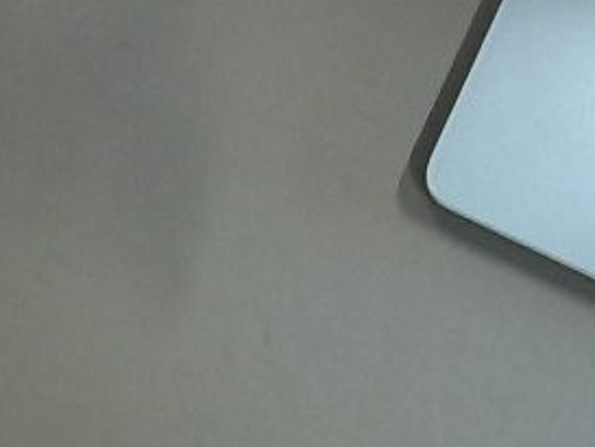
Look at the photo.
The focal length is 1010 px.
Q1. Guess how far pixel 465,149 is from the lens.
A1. approx. 12.7 inches

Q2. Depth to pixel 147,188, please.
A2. approx. 12.3 inches

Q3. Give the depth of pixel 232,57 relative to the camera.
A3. approx. 12.6 inches

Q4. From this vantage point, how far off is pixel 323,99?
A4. approx. 12.7 inches

